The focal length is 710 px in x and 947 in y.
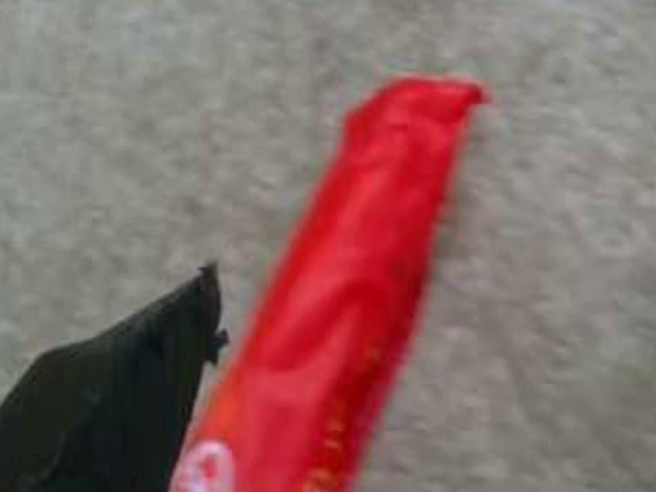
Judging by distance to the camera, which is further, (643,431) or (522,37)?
(522,37)

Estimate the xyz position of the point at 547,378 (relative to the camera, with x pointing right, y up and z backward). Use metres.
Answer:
(0.058, -0.026, -0.181)

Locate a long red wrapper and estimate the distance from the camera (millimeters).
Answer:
[326, 364], 175 millimeters

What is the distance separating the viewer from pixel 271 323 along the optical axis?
7.06 inches

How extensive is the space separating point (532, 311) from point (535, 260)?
0.039 feet

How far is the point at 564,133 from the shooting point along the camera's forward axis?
8.10 inches

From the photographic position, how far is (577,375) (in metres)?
0.178

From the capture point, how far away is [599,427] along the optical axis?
0.171m

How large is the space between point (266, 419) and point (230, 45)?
0.451 ft

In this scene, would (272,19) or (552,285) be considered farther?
(272,19)

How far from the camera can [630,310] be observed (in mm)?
178

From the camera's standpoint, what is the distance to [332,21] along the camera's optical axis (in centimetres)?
26.0

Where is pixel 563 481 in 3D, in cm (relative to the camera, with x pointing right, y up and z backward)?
(5.9, -4.4, -17.0)

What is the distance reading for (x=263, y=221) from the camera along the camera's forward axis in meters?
0.237

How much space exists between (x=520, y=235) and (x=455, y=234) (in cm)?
2.0

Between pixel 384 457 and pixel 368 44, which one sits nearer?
pixel 384 457

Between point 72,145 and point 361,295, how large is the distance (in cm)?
15.4

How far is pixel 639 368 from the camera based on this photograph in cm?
17.2
